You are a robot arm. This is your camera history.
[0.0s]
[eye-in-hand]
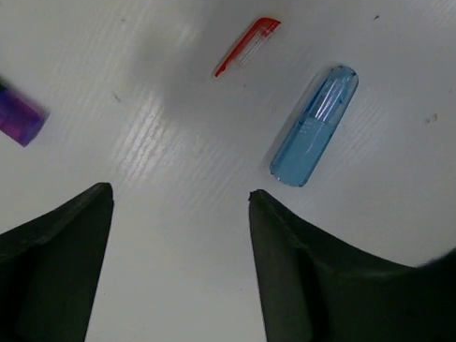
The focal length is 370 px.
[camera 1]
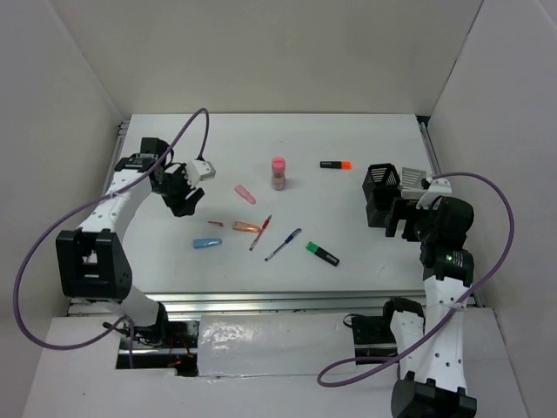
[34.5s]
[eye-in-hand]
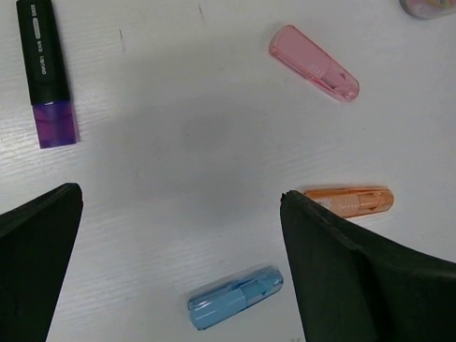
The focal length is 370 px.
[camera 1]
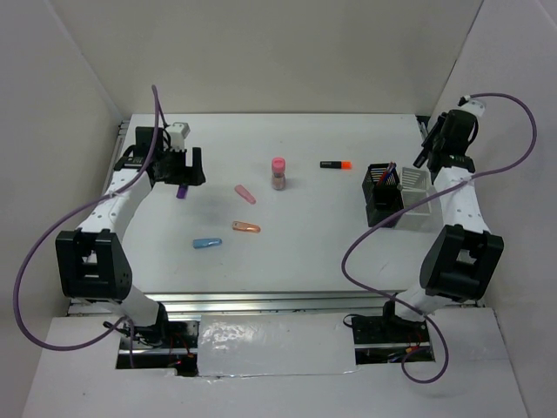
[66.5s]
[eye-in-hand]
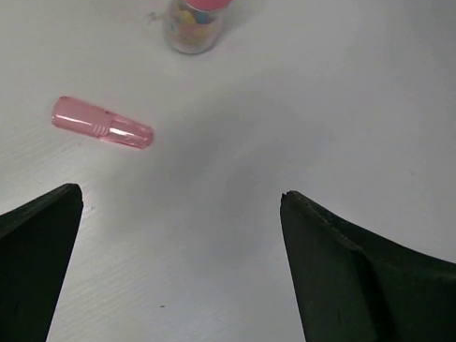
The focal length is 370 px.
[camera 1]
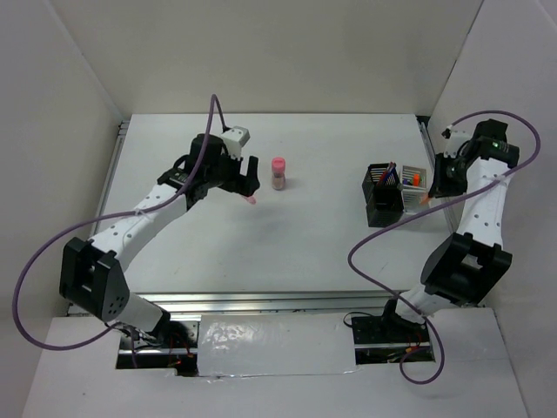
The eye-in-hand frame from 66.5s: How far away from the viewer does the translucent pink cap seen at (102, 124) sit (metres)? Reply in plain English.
I'd say 0.314 meters.
